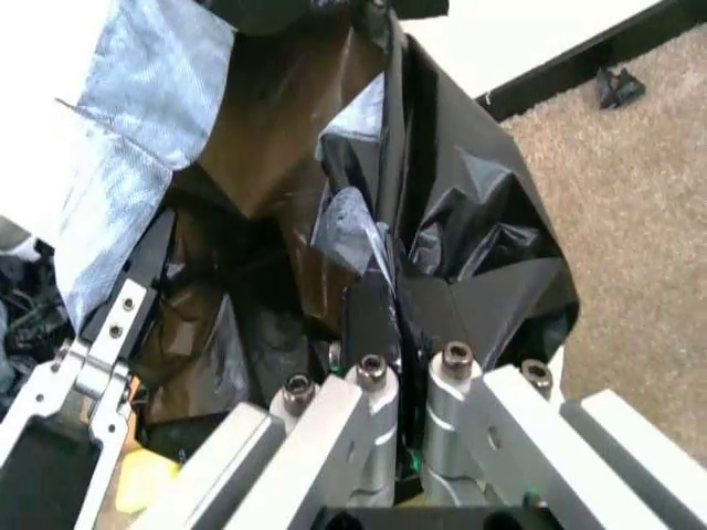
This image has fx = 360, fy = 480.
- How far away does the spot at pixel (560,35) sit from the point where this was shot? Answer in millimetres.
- 456 mm.
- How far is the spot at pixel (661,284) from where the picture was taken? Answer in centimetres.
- 39.7 cm.
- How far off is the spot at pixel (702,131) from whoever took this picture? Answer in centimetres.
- 42.9 cm.
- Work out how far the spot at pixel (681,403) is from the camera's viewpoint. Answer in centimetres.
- 35.6 cm.
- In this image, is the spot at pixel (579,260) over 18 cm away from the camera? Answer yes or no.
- Yes.
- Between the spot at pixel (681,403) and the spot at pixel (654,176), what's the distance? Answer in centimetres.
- 20.8 cm.
